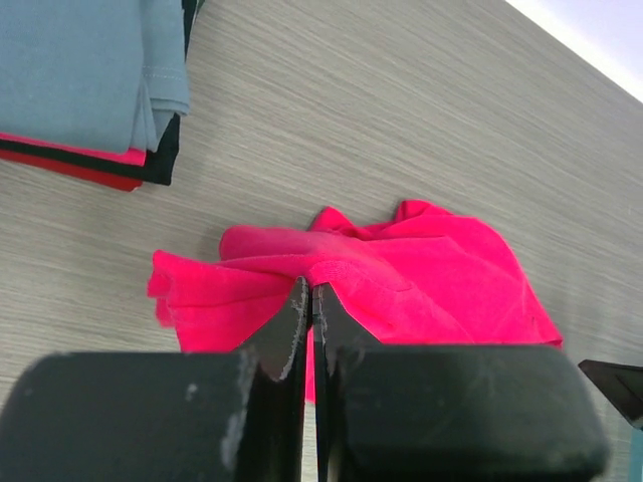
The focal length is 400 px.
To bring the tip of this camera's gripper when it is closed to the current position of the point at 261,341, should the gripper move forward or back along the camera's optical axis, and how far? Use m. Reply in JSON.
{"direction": "back", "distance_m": 0.061}

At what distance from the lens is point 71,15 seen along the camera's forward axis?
7.86 inches

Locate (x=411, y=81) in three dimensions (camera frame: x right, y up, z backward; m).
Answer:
(0.103, 0.187, -0.454)

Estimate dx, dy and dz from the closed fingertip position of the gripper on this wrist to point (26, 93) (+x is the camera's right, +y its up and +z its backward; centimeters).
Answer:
(-14.0, 9.1, -4.0)

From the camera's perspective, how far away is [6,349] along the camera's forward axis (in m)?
0.276

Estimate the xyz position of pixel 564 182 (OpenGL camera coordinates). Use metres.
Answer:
(0.341, 0.086, -0.552)

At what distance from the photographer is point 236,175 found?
14.09 inches

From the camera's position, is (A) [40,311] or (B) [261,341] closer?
(B) [261,341]

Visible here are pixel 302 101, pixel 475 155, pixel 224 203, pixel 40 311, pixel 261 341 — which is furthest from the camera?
pixel 475 155

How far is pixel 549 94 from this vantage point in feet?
1.831

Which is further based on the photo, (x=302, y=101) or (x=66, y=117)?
(x=302, y=101)

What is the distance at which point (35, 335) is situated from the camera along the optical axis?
0.283 metres

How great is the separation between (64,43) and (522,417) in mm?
249

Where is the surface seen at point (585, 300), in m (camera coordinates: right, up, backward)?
(0.367, -0.080, -0.545)

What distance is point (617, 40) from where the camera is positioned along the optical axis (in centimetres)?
58.2

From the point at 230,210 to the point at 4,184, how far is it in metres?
0.165

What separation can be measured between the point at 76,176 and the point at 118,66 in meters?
0.100

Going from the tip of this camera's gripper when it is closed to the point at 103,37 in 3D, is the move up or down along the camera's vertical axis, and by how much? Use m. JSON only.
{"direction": "up", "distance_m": 0.127}

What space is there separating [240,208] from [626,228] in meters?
0.599

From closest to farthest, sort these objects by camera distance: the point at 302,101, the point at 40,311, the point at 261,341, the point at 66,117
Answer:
the point at 261,341 → the point at 66,117 → the point at 40,311 → the point at 302,101

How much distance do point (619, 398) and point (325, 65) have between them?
1.487 ft

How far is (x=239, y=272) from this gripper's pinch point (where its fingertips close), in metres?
0.058

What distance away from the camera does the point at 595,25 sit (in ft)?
1.852

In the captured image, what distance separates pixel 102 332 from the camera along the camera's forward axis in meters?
0.301

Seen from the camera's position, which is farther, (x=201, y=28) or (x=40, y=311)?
(x=201, y=28)

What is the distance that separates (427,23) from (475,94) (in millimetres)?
105

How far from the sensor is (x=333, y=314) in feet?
0.354
